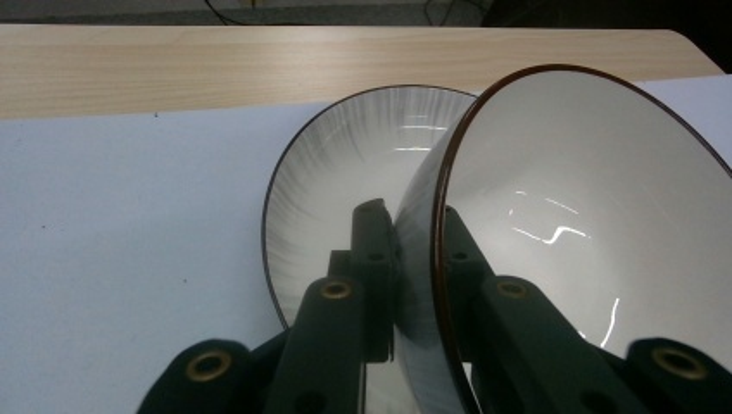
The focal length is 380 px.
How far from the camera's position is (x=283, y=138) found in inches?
8.17

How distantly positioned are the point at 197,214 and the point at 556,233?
15.3 cm

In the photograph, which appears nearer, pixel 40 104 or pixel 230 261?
pixel 230 261

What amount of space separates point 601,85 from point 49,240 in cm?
20.5

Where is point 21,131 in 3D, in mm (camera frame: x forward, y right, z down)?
(172, -160, -35)

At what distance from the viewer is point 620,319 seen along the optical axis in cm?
11.7

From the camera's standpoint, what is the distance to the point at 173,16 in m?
1.19

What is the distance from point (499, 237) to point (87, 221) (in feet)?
0.56

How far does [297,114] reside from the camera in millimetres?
218

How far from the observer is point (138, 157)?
180 mm

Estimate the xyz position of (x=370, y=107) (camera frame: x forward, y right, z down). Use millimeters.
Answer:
(200, 2, -53)

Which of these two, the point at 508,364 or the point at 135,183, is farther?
the point at 135,183

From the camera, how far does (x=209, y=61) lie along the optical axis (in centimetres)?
25.5

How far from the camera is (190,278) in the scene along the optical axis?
158mm

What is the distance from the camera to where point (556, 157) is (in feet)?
0.40

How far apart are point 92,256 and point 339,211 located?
10.6 cm

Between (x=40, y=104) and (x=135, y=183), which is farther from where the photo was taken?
(x=40, y=104)
